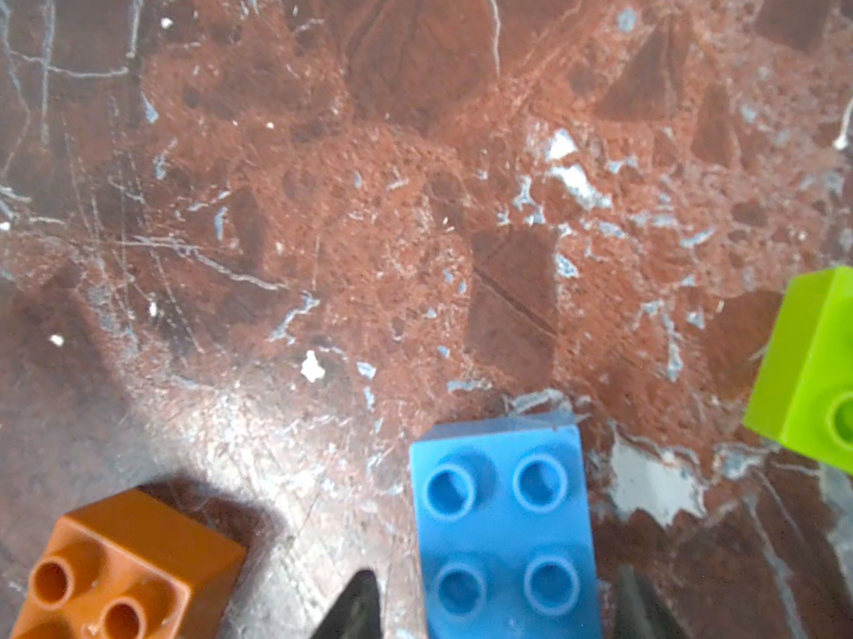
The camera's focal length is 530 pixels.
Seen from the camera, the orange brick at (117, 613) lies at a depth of 102 millimeters.
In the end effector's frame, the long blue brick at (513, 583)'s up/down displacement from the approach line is 3 millimeters up.
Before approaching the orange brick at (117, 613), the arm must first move 73 millimeters to the left and 9 millimeters down.
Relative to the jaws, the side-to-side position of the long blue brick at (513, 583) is 3 millimeters to the right.
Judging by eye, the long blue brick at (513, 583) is 94 millimeters from the camera.
